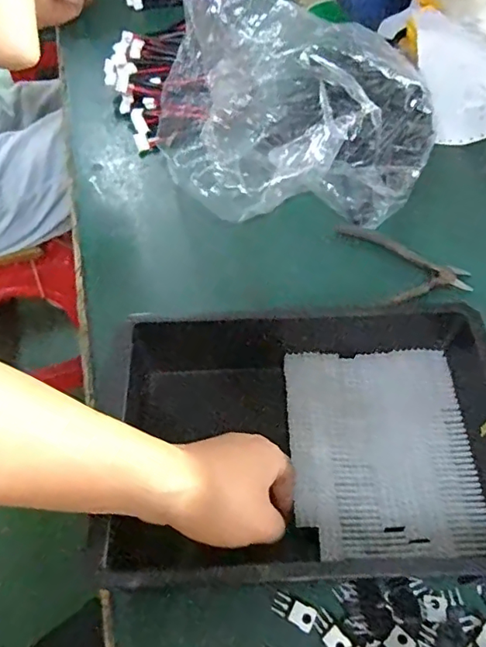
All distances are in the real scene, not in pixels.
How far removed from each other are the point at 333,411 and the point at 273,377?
71mm

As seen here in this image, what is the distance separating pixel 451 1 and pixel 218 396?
64.2 centimetres

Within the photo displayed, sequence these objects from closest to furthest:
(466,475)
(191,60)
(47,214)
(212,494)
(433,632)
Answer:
(212,494) < (433,632) < (466,475) < (191,60) < (47,214)

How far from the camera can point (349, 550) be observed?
362mm

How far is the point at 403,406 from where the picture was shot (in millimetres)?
421

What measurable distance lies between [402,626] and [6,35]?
2.142ft

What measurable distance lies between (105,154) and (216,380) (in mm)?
372

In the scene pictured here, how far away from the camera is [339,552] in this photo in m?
0.361

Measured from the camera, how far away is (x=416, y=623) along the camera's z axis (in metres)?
0.348

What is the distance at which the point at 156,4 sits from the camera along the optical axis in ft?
2.945

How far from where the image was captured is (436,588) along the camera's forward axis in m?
0.372

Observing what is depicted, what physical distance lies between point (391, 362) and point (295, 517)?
156 mm

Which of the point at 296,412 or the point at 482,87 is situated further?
the point at 482,87

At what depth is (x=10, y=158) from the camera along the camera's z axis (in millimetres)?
799

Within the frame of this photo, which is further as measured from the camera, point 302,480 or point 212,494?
point 302,480

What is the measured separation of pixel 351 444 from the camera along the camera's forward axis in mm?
404

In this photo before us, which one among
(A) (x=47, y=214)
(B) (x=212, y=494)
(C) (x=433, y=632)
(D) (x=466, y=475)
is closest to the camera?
(B) (x=212, y=494)

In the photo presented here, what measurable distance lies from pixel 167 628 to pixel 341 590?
12.7cm

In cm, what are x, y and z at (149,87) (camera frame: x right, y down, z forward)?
(-12.8, -32.2, 71.3)

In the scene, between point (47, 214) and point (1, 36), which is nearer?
point (1, 36)

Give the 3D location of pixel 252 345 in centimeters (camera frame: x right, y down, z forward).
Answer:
(0.9, 2.0, 46.8)

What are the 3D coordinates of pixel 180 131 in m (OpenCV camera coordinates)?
(-0.081, -0.248, 0.671)

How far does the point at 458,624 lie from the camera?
350 mm
